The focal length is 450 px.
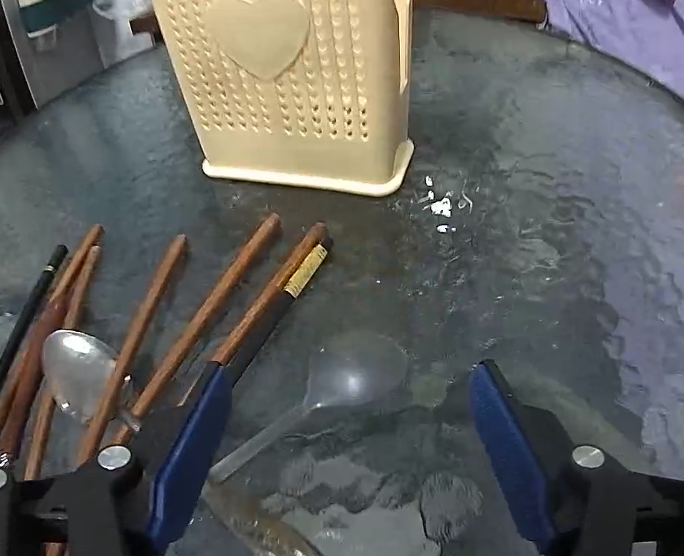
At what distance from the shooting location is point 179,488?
0.075 metres

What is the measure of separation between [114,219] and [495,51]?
1.304 ft

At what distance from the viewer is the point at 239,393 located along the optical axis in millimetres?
181

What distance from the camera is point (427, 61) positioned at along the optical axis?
400 mm

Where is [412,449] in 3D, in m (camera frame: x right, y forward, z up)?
(0.026, 0.158, -0.064)

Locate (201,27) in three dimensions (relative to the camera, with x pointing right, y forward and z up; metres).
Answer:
(-0.075, 0.204, 0.132)

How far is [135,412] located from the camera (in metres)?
0.168

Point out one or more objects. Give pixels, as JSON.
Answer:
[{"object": "clear plastic spoon", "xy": [341, 384]}]

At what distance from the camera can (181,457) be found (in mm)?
78

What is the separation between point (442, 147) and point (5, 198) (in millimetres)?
367

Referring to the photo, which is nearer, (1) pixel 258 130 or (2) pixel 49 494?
(2) pixel 49 494

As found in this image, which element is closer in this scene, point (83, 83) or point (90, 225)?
point (90, 225)

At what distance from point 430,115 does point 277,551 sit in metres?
0.299

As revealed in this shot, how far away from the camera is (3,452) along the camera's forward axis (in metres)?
0.150

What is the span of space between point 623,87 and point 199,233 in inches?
15.83

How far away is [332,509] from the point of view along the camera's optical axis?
0.145 metres

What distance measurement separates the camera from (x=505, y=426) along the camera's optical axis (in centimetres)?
8.9
